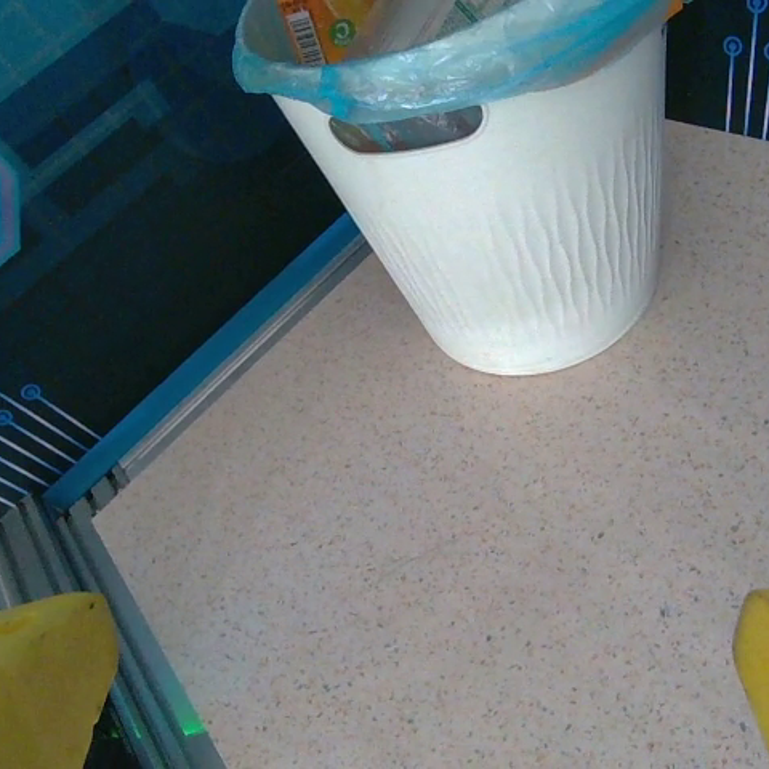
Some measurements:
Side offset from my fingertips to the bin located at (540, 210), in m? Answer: My estimate is 0.074m to the right.
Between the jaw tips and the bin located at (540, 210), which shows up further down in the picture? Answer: In the picture, the jaw tips appear further down.
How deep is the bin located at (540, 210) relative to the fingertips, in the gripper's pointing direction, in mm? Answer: Around 322mm forward.
